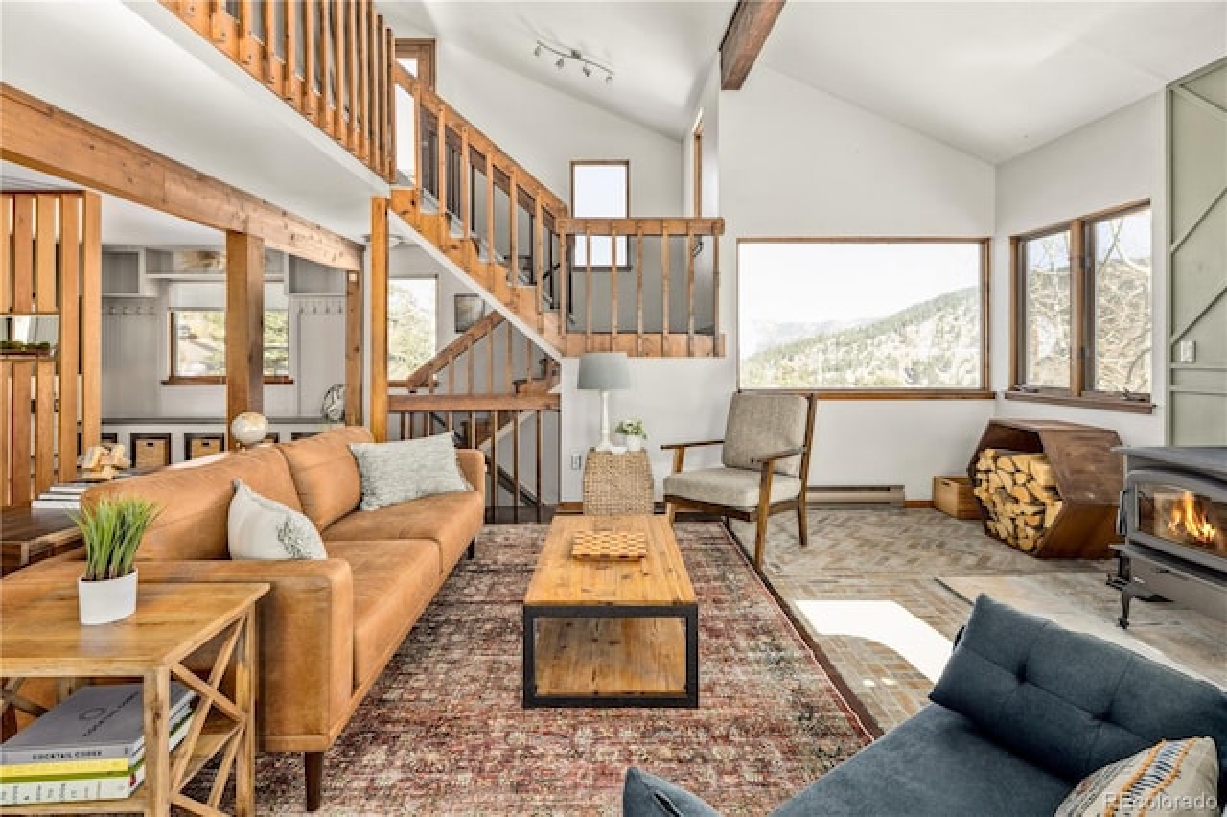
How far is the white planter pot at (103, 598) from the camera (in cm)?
167.9
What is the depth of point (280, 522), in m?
2.324
